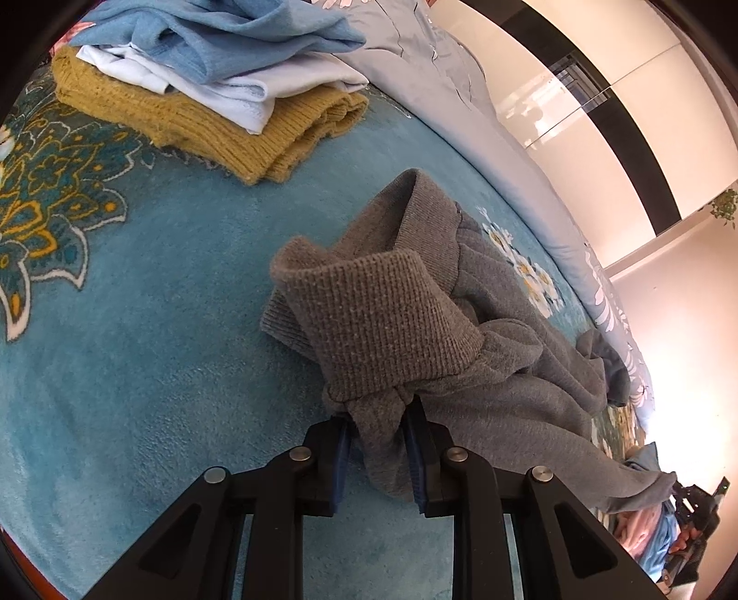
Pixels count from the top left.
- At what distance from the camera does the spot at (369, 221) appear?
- 6.4 in.
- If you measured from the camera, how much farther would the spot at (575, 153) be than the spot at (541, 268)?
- 27.8 in.
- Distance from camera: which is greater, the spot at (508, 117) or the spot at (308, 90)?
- The spot at (508, 117).
